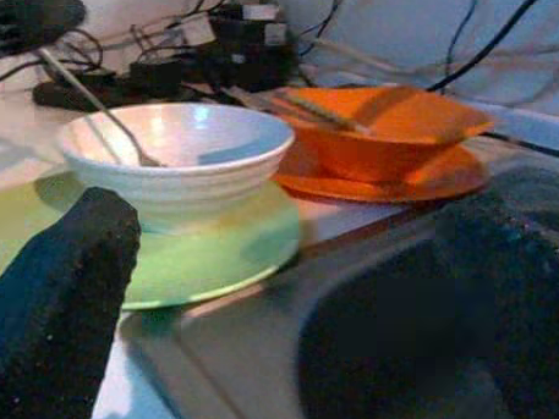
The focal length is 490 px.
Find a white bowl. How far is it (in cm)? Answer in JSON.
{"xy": [219, 150], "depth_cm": 40.1}
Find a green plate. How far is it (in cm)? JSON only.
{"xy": [212, 263], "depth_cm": 30.6}
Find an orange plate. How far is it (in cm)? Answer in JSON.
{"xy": [453, 174], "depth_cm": 42.5}
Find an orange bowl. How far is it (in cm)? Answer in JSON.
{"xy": [415, 125], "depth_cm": 49.2}
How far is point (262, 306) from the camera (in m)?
0.282
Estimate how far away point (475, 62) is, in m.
0.494
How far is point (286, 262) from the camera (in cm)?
32.2
